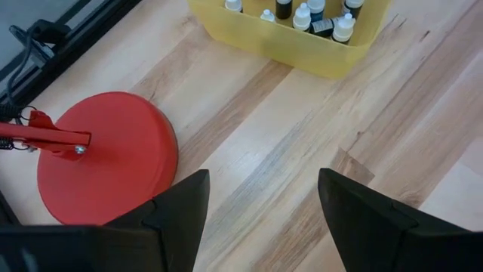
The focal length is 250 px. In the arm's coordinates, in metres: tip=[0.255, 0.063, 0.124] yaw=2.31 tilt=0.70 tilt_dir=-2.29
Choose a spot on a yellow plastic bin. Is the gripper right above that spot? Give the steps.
Yellow plastic bin: pixel (306, 51)
Spot straight below the gripper: (267, 205)
Gap right in the image ~ 0.042 m
Gap up in the image ~ 0.135 m
Image right, in the arm's axes = (cos(yaw), sin(yaw)) = (cos(2.31), sin(2.31)) = (-0.674, 0.739)
Image up, in the arm's axes = (-sin(yaw), cos(yaw)) = (-0.739, -0.674)
Move = gap right * image right + gap up * image up = 0.042 * (-0.674, 0.739) + 0.135 * (-0.739, -0.674) = (-0.128, -0.060) m
New position = tip + move = (0.255, 0.063) + (-0.128, -0.060) = (0.127, 0.003) m
Length of the move = sqrt((-0.128)**2 + (-0.060)**2) = 0.141 m
Lined up (within 0.02 m)? 0.141 >= 0.02, so no
